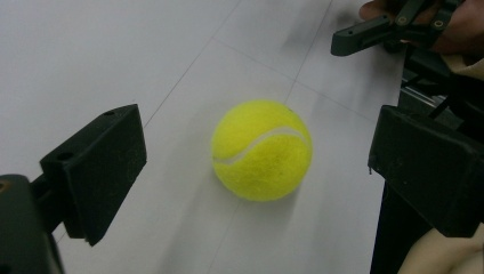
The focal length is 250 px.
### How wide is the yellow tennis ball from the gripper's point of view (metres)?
0.061 meters

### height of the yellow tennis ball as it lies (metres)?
0.065 meters

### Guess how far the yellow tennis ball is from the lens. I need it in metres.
0.138 meters

